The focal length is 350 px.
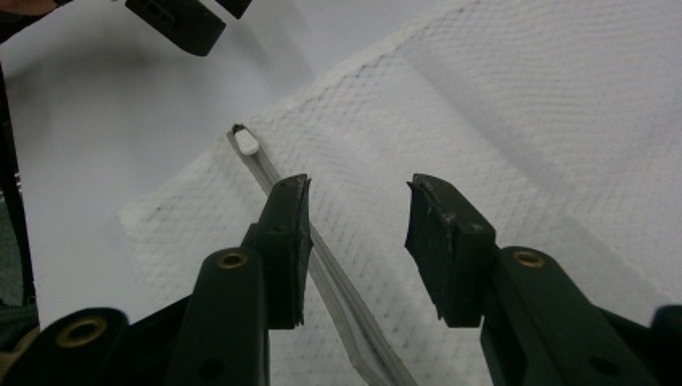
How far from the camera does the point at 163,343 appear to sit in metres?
0.062

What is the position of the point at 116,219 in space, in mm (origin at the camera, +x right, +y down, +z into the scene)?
(-130, 15, 203)

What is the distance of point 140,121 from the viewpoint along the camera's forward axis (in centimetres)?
23.4

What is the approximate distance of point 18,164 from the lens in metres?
0.237

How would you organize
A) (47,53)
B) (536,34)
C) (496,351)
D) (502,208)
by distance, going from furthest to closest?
(47,53) > (536,34) > (502,208) > (496,351)

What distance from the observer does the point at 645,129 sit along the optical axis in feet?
0.547

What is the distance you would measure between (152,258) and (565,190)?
0.694 ft

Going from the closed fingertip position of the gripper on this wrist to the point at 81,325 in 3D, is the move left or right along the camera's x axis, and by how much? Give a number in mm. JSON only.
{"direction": "left", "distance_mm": 52}

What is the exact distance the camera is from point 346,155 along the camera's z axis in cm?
19.1

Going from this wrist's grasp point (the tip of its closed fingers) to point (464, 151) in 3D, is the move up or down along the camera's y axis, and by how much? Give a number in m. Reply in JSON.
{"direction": "up", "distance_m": 0.030}

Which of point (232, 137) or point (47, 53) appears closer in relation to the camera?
point (232, 137)

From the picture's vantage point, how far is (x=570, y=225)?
6.08 inches

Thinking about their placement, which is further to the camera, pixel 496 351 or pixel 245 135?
pixel 245 135

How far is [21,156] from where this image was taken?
24.0cm

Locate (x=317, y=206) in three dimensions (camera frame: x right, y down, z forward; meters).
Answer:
(-0.011, 0.007, 0.181)

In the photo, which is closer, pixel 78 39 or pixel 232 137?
pixel 232 137

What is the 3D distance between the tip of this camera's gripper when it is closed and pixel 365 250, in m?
0.057

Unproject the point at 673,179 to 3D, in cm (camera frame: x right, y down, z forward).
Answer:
(14.9, -0.7, 15.5)

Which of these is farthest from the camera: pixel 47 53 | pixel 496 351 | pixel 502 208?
pixel 47 53

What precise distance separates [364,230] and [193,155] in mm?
117

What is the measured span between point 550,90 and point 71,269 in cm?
28.1

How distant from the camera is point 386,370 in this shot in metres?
0.144

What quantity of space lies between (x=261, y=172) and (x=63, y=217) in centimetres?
12.8

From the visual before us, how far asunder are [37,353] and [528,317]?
7.7 cm

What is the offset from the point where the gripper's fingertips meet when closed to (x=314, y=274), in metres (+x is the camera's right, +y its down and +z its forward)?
(-0.021, 0.030, 0.054)

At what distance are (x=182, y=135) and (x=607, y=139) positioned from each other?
0.236 metres

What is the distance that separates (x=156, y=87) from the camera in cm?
24.5
